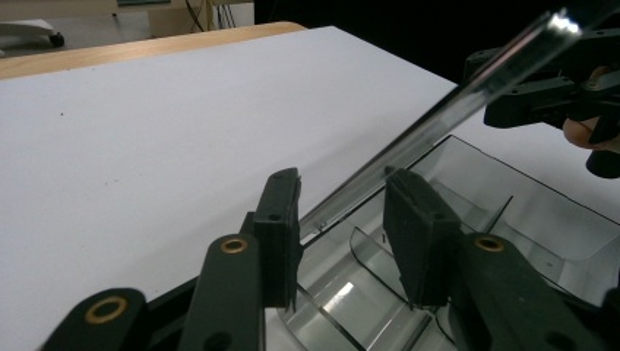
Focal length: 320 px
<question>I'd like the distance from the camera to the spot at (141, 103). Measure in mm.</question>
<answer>Roughly 287 mm</answer>
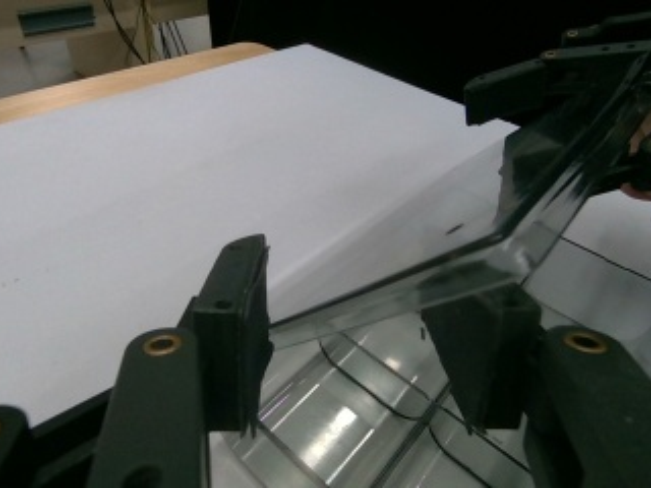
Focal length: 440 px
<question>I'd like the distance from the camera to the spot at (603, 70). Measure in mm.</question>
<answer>Roughly 218 mm</answer>
